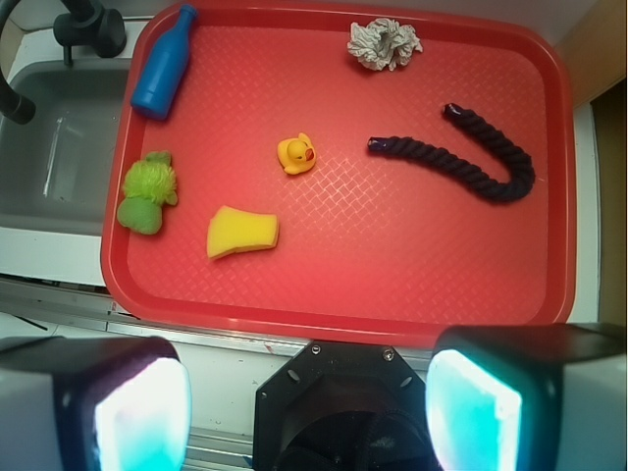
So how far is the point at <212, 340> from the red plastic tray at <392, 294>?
6.6 inches

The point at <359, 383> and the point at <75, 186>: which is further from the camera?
the point at <75, 186>

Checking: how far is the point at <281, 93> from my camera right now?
12.1 inches

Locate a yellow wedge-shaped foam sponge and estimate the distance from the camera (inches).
<242, 231>, 10.5 inches

